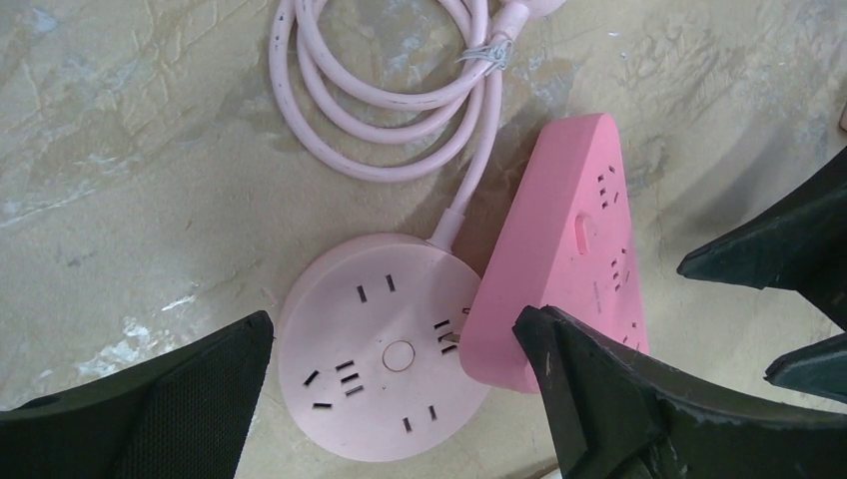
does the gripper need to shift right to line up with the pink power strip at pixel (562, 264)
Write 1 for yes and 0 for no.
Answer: 1
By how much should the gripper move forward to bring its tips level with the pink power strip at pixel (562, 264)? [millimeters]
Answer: 25
